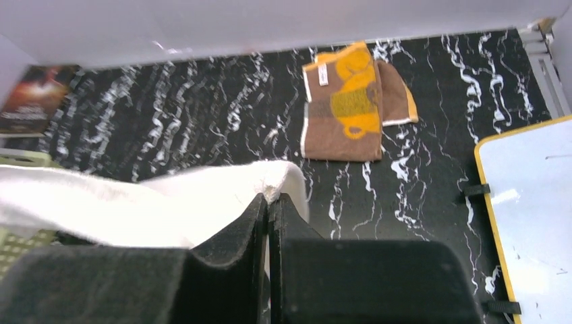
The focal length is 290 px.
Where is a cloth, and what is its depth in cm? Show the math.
Location: (342, 124)
Edges: (308, 100), (380, 102)
Size in pixels = √((380 − 308)² + (102 − 100)²) = 72 px
Real size ≈ 12.5 cm
Depth = focal length × real size / size in pixels = 290 × 12.5 / 72 = 50.3 cm
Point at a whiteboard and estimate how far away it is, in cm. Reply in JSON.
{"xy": [523, 156], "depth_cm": 38.4}
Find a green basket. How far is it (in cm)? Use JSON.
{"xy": [17, 244], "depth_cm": 47.9}
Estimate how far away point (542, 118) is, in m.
0.46
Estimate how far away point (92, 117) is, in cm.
65.4
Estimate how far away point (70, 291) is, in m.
0.03
